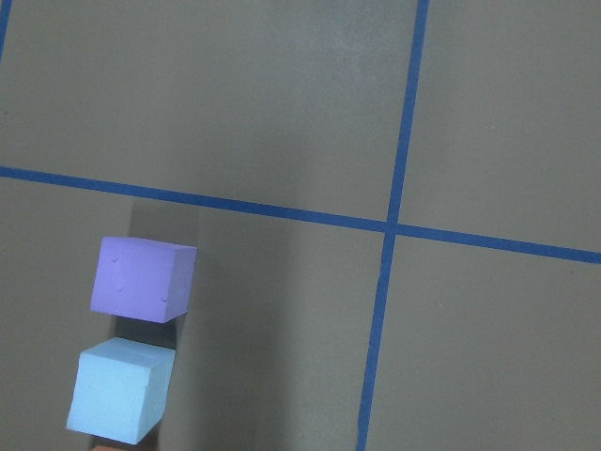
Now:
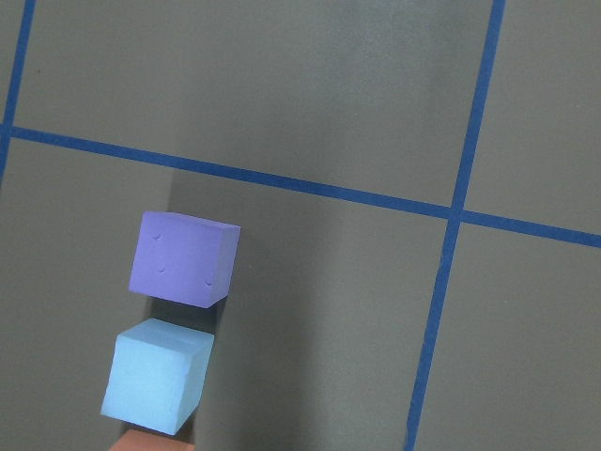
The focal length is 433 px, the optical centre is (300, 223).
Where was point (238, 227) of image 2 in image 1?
[194, 248]
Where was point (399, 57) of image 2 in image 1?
[334, 90]
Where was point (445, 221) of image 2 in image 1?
[382, 234]
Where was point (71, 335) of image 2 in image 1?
[39, 358]
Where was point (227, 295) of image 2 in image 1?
[187, 311]
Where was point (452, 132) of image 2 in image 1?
[384, 155]
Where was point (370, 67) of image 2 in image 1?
[309, 99]
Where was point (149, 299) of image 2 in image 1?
[112, 318]
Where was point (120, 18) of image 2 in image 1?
[81, 62]
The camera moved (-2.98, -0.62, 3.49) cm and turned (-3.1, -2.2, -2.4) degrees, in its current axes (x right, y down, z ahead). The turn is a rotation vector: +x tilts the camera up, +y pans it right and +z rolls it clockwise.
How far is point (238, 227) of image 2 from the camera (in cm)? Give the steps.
Same point in image 1: (194, 248)
Lens distortion: small
With the camera's turn undone = (194, 248) rotated by (3.1, 2.2, 2.4) degrees = (211, 220)
Parallax in x = 211 - 238 = -27 px
Pixels from centre = 211 - 300 = -89 px
Depth = (focal length * move right - pixels from centre * move ahead) / parallax = (433 * (-2.98) - (-89) * 3.49) / (-27) = (-1290.34 - (-310.61)) / (-27) = -979.73 / (-27) = 36.3 cm
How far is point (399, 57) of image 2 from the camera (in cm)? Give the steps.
Same point in image 1: (334, 90)
Lens distortion: small
With the camera's turn undone = (334, 90) rotated by (3.1, 2.2, 2.4) degrees = (358, 65)
Parallax in x = 358 - 399 = -41 px
Pixels from centre = 358 - 300 = 58 px
Depth = (focal length * move right - pixels from centre * move ahead) / parallax = (433 * (-2.98) - 58 * 3.49) / (-41) = (-1290.34 - 202.42) / (-41) = -1492.76 / (-41) = 36.4 cm
